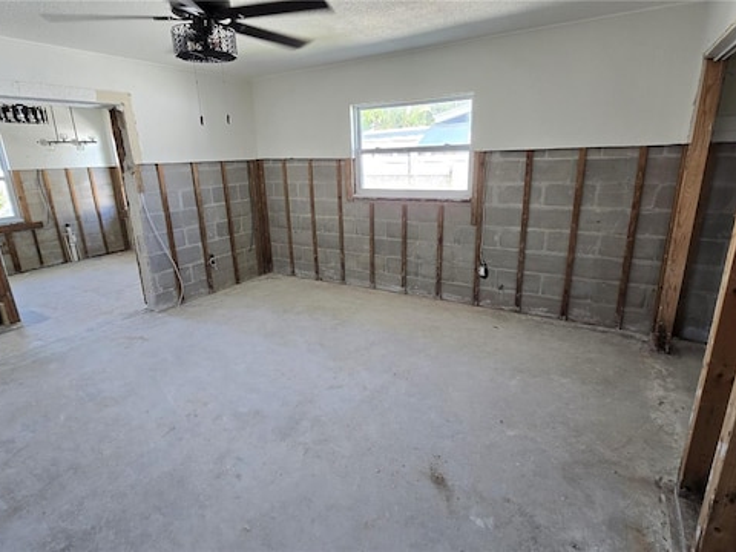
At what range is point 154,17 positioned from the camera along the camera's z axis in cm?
249

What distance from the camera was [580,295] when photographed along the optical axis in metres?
3.92

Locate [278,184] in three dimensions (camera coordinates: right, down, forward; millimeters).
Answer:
(-1190, -1192, 5342)

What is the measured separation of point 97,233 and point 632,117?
8.07 m

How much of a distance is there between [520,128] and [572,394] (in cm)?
232

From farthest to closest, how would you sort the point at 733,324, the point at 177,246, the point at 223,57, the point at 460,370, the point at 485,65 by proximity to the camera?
the point at 177,246 > the point at 485,65 > the point at 460,370 > the point at 223,57 > the point at 733,324

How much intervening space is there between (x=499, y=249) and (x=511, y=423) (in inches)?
80.9

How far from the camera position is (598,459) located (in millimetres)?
2265

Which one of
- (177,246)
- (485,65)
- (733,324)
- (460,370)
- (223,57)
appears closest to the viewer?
(733,324)

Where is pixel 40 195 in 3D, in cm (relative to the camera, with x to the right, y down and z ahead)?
(-546, -134, 656)

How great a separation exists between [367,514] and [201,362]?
1992 millimetres

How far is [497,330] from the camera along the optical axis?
3.84 metres

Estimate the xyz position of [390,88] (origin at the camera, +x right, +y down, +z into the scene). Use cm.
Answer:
(21, -193, 427)

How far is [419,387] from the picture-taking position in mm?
2940

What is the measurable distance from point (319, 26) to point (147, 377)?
300 centimetres

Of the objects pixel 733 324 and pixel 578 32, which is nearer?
pixel 733 324

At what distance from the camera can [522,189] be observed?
393 centimetres

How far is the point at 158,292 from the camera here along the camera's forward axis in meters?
4.42

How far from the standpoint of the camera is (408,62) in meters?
4.12

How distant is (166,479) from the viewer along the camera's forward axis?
2114mm

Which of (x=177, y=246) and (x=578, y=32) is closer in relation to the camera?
(x=578, y=32)

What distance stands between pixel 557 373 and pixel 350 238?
109 inches

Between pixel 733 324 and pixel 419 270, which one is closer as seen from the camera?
pixel 733 324
